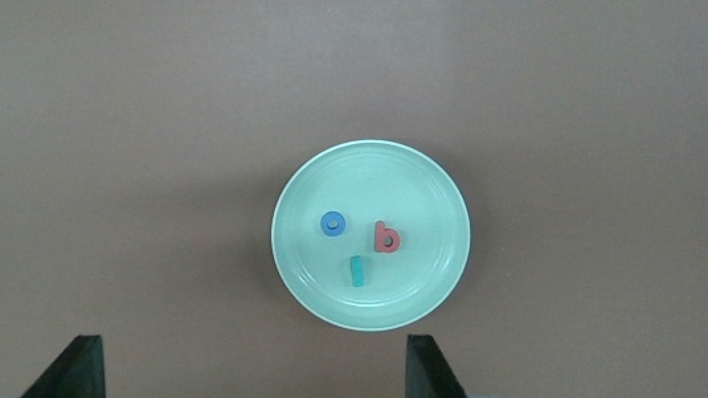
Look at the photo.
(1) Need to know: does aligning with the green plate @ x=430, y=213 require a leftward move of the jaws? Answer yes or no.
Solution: no
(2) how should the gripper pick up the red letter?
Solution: close the fingers gently around its sides and lift it straight up so it doesn't slip.
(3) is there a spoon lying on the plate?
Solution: no, there's no spoon on the plate.
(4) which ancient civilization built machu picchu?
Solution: machu picchu was built by the inca.
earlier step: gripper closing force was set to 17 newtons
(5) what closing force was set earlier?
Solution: 17 newtons
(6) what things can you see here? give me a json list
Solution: ["round plate", "blue ring-shaped letter", "red letter b", "teal straight letter", "two dark gripper fingers"]
